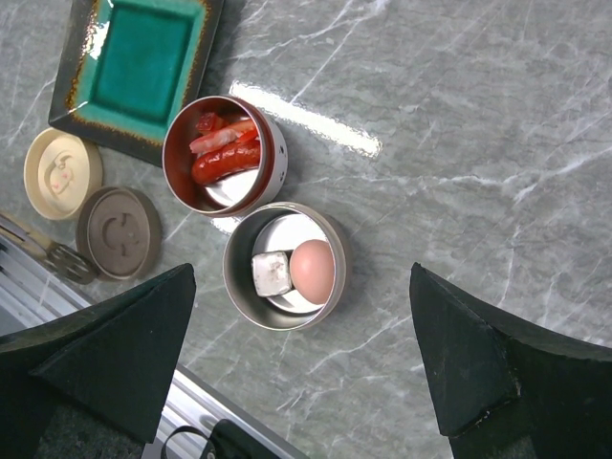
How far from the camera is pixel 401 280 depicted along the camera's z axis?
13.73 inches

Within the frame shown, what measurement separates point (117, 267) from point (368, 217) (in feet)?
1.02

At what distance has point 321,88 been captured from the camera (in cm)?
37.1

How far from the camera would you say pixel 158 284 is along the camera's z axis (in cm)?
11.8

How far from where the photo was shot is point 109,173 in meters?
0.46

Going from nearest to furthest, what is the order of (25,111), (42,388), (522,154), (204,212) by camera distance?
(42,388) → (522,154) → (204,212) → (25,111)

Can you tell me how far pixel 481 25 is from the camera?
32.2 cm

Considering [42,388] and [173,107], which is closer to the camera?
[42,388]

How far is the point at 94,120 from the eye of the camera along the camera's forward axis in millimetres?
448

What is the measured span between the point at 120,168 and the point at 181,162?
126 millimetres

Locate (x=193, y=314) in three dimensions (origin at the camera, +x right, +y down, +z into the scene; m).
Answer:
(-0.136, 0.098, 0.426)

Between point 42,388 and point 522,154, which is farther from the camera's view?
point 522,154

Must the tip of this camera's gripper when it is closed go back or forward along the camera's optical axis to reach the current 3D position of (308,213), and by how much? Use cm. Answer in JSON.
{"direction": "forward", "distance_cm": 17.4}

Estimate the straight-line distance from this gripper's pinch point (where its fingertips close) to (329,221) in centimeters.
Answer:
19.1

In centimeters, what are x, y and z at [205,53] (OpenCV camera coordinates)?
(-11.2, -18.0, 38.7)

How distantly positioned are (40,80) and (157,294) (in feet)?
1.79

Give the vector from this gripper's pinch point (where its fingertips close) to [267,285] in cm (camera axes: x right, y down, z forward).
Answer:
(-3.8, 3.7, 20.8)

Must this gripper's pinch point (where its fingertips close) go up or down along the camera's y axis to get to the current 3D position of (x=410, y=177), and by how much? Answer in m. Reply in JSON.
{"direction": "up", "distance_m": 0.064}

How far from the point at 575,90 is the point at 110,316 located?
1.180 ft

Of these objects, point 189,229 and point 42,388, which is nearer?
point 42,388

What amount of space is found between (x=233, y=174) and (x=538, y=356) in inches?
14.38

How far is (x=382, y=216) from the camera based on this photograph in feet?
1.16

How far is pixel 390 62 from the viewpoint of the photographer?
1.143 feet

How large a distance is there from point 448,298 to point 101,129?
464 millimetres

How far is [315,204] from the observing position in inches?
14.77

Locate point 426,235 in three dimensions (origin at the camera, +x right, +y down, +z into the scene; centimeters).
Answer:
(10.2, 0.8, 34.1)

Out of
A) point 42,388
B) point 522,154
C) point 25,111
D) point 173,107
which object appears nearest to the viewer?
point 42,388
